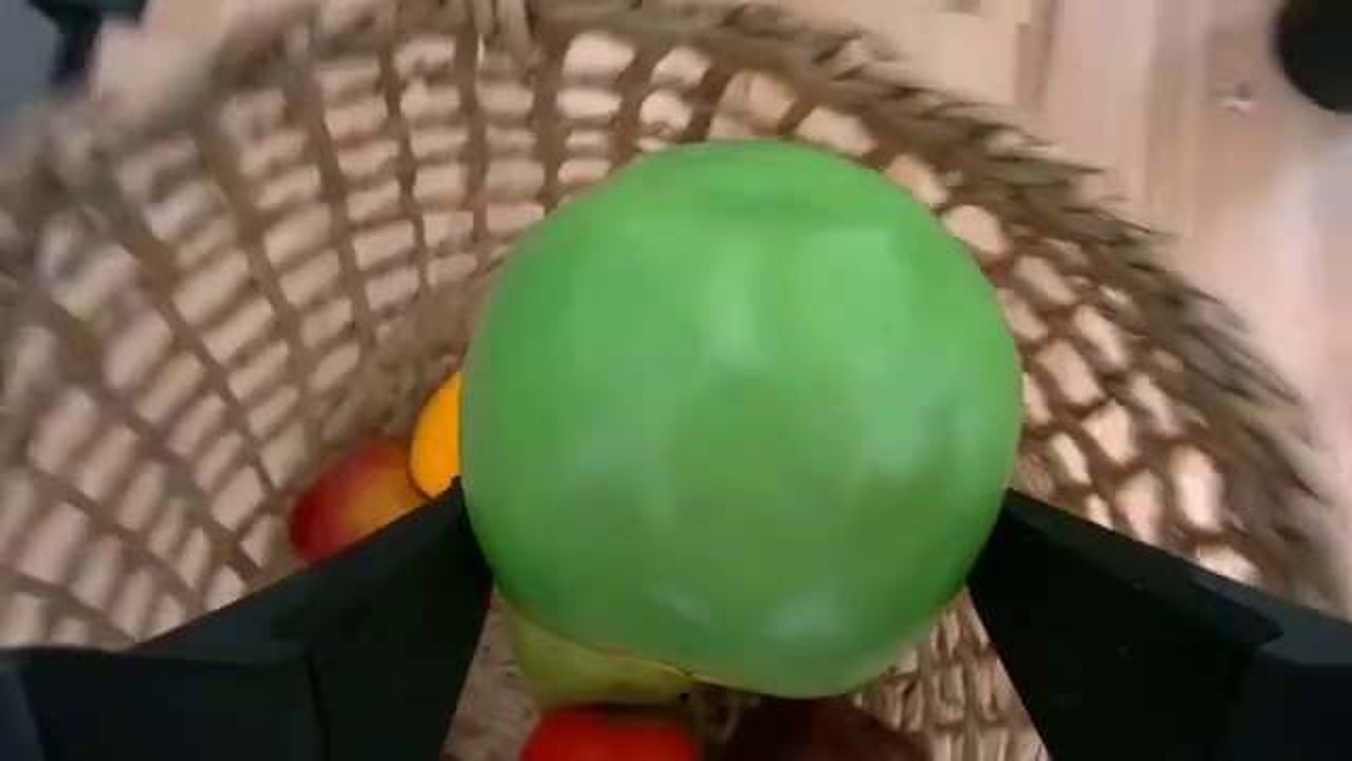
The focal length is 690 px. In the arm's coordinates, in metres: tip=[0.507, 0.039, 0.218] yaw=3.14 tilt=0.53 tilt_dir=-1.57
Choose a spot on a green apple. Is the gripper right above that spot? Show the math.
Green apple: pixel (738, 413)
Where the gripper would land: (735, 498)
Gap right in the image ≈ -0.003 m
Gap up in the image ≈ 0.009 m
Image right, in the arm's axes = (cos(yaw), sin(yaw)) = (cos(3.14), sin(3.14)) = (-1.000, 0.002)
Image up, in the arm's axes = (-sin(yaw), cos(yaw)) = (-0.002, -1.000)
Move = gap right * image right + gap up * image up = -0.003 * (-1.000, 0.002) + 0.009 * (-0.002, -1.000) = (0.003, -0.009) m
Target = tip + move = (0.507, 0.039) + (0.003, -0.009) = (0.510, 0.030) m
Length of the move = sqrt(0.003^2 + (-0.009)^2) = 0.009 m
Lined up (within 0.02 m)? 0.009 < 0.02, so yes
